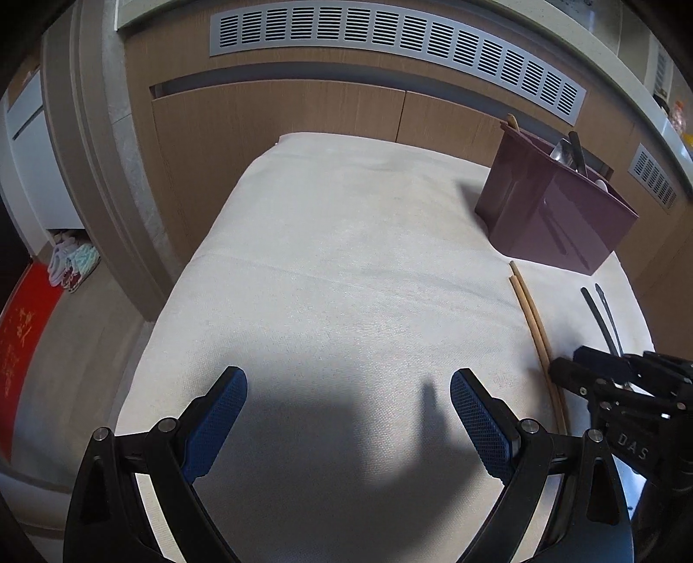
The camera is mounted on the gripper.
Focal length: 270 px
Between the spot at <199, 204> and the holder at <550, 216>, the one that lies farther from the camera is the spot at <199, 204>.
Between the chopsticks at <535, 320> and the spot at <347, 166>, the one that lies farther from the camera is the spot at <347, 166>.
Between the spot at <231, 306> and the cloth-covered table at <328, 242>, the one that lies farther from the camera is the cloth-covered table at <328, 242>.
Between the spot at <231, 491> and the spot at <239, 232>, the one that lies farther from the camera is the spot at <239, 232>.
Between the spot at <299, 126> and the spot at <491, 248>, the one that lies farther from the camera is the spot at <299, 126>.
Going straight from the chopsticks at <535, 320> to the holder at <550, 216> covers 92mm.
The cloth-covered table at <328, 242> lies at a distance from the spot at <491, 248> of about 149mm.
